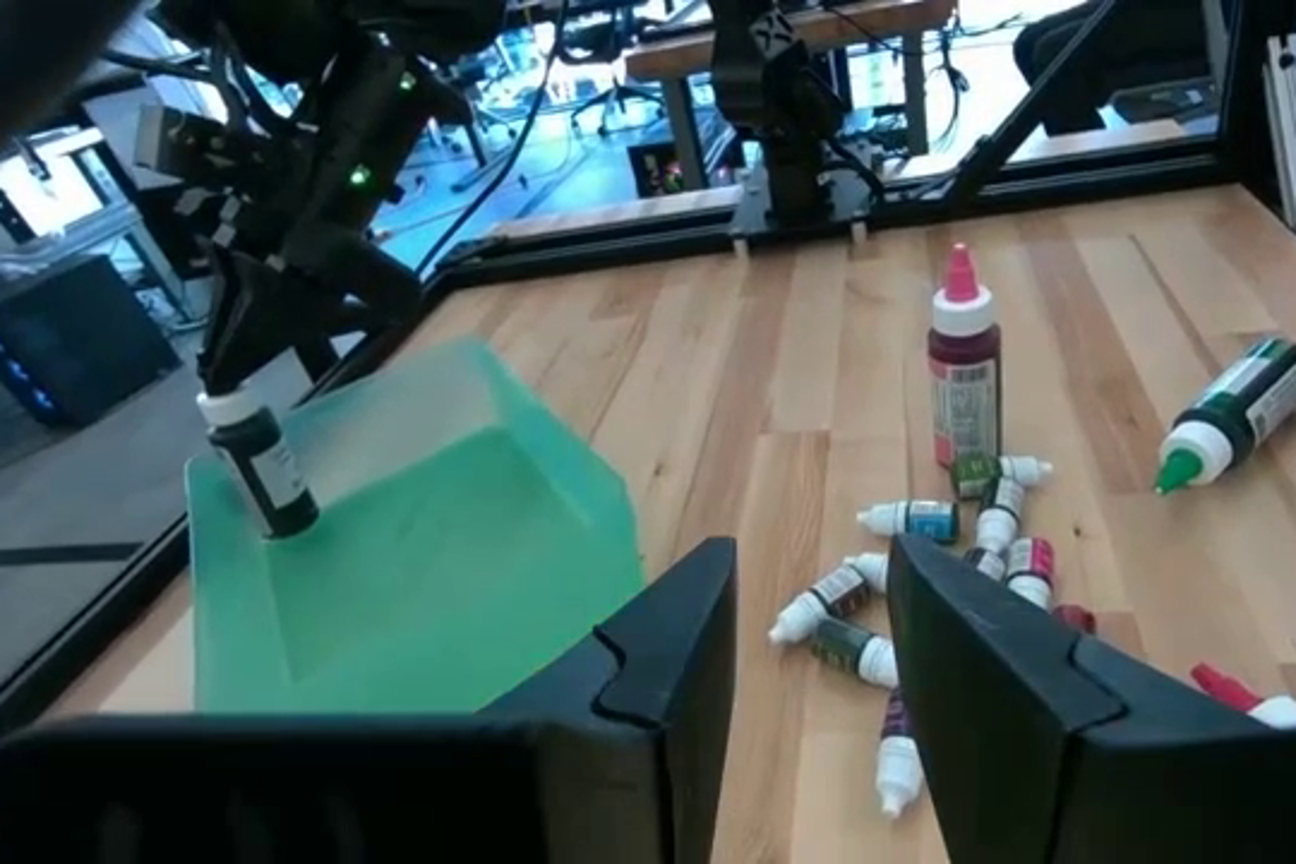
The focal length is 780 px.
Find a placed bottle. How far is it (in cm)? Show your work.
Position in the image: (1266, 382)
Edges: (1203, 392), (1256, 445)
Size in the image = √((1256 − 1203)² + (445 − 392)²) = 75 px
Actual size ≈ 3.3 cm
Depth = focal length × actual size ÷ size in the image = 780 × 3.3 ÷ 75 = 34.3 cm
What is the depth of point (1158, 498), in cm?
36.7
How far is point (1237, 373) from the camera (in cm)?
37.5
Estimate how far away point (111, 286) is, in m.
2.850
